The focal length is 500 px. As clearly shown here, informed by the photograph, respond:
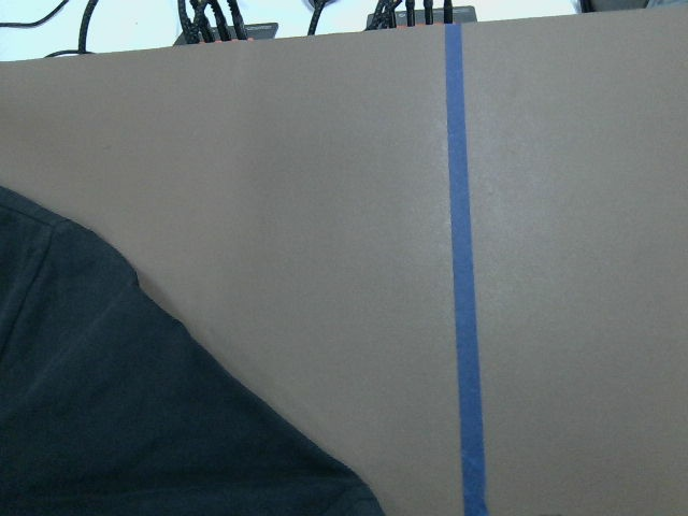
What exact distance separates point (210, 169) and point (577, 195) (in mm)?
191

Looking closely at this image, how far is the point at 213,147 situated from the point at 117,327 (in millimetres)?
110

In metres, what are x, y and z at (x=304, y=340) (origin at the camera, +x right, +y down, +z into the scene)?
(-0.019, 0.039, 0.229)

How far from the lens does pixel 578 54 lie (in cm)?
27.2

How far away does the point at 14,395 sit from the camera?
23.3 cm

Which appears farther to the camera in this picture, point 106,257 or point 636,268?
point 106,257

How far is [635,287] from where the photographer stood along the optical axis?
0.715 ft

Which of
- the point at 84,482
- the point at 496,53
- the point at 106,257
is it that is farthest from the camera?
the point at 496,53

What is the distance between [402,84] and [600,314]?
15.9 centimetres

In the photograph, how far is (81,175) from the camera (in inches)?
11.28

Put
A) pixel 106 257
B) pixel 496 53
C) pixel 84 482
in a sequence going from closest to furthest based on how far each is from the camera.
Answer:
pixel 84 482 < pixel 106 257 < pixel 496 53

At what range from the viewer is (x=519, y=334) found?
0.217 meters

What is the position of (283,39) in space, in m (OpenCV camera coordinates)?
(-0.038, -0.134, 0.307)

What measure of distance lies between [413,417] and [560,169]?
14.0 centimetres

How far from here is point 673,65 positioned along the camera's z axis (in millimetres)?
261

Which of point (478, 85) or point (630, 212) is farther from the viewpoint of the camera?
point (478, 85)

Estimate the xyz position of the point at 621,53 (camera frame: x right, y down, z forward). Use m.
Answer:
(0.150, -0.110, 0.269)

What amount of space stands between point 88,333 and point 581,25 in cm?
31.1

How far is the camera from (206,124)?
0.289 m

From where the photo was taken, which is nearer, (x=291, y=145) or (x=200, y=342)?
(x=200, y=342)

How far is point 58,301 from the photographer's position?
0.251m

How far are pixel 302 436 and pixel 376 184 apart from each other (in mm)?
128

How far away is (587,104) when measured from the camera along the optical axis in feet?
0.848
